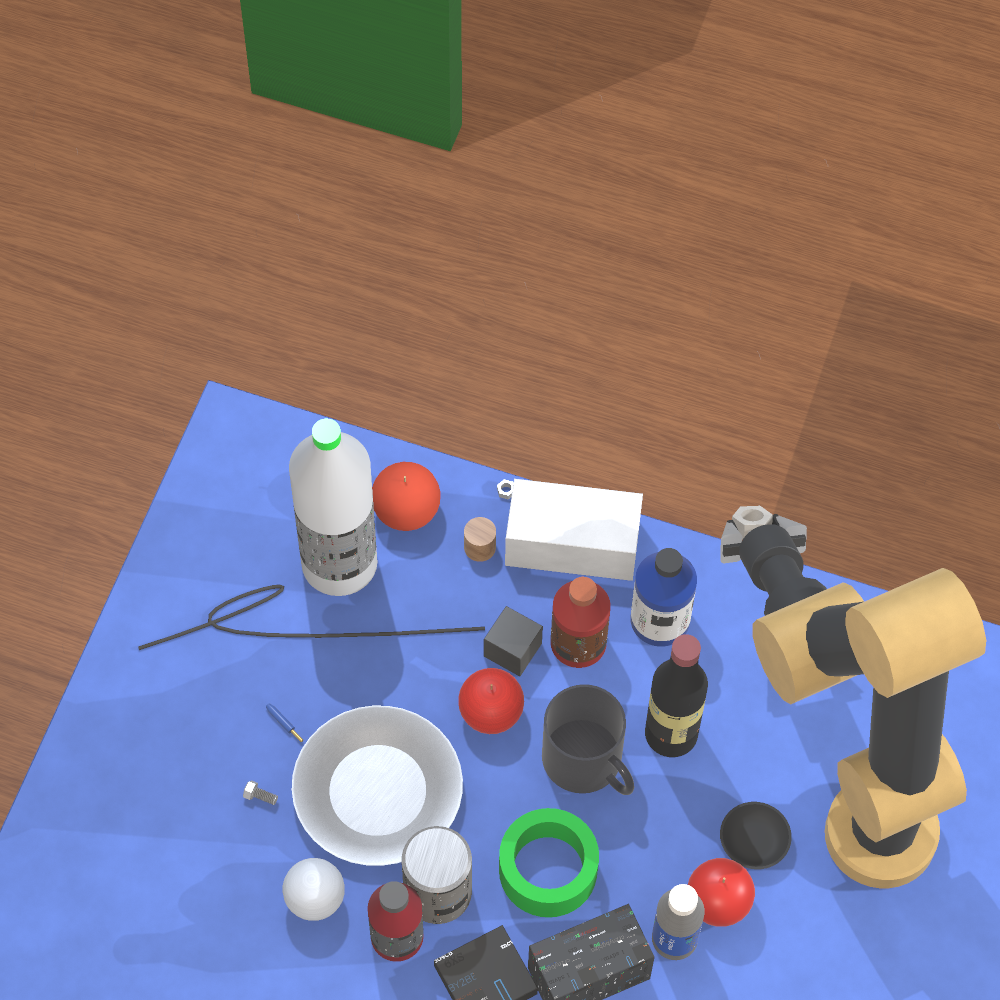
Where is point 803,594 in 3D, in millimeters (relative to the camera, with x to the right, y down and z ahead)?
(313, 97, 2702)

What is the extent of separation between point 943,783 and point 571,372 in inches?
55.87

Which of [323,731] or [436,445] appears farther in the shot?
[436,445]

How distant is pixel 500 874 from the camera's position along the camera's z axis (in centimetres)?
284.1

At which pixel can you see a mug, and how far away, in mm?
[585, 740], 2933 mm

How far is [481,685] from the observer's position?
289.5cm

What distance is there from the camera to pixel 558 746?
115.32 inches

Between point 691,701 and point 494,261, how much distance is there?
4.674 ft

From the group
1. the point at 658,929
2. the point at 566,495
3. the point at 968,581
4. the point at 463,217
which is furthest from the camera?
the point at 463,217

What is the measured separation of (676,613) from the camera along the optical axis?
9.572 ft

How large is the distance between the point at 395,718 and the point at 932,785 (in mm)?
609

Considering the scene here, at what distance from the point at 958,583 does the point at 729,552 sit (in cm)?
38.6

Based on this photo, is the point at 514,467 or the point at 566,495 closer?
the point at 566,495

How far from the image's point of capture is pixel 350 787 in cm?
290.4

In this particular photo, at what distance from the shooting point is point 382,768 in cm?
291.5

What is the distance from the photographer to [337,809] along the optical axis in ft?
9.488

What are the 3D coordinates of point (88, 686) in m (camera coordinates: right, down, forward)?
(-0.465, 0.211, 2.962)

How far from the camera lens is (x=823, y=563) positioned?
3.845 metres
